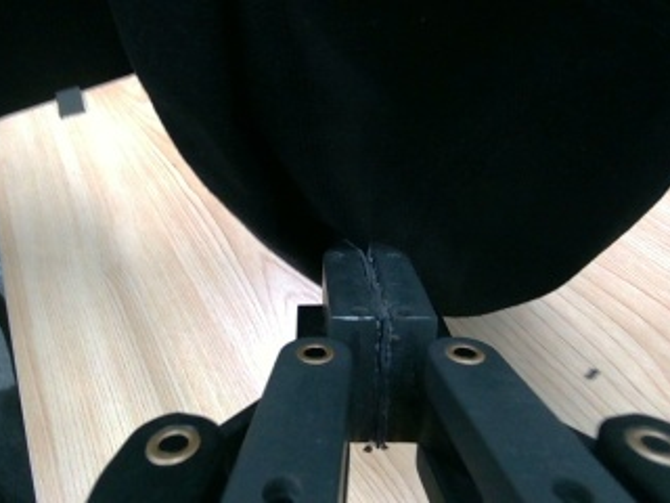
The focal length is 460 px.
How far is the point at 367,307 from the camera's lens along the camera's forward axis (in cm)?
8.3

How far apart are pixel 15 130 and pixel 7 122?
2.3 centimetres

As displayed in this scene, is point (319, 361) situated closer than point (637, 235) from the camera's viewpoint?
Yes

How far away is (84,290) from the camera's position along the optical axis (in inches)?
9.40

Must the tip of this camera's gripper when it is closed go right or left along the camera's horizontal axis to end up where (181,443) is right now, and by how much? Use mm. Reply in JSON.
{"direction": "left", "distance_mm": 25}

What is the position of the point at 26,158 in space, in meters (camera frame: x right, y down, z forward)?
(-0.232, -0.070, 0.332)

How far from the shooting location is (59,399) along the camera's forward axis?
7.71 inches

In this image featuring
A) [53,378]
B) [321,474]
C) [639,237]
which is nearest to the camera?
[321,474]

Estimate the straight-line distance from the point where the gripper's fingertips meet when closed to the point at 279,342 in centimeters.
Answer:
10.6

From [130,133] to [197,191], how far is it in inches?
4.11

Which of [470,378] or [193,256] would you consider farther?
[193,256]

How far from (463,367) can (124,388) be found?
6.94 inches

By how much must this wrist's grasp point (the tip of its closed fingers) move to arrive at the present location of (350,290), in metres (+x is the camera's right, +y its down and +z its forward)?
(-0.002, 0.001, -0.023)

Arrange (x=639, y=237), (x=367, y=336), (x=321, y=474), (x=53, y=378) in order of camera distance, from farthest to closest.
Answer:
(x=639, y=237), (x=53, y=378), (x=367, y=336), (x=321, y=474)

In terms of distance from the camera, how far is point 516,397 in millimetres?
62

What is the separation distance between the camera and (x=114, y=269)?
24.8 centimetres

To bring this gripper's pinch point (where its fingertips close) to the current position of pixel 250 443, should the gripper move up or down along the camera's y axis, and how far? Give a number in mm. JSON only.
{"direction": "down", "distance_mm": 16}

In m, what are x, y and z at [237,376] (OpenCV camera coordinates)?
(-0.043, 0.055, 0.198)

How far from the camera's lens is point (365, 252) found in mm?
114

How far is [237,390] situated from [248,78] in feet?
0.442

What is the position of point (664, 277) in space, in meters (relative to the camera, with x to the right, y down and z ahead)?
(0.157, 0.013, 0.220)

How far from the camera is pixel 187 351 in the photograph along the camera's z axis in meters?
0.209

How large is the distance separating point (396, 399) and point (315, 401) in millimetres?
27

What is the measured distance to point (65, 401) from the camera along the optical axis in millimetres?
195

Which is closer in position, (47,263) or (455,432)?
(455,432)

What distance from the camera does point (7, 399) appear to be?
32.4cm
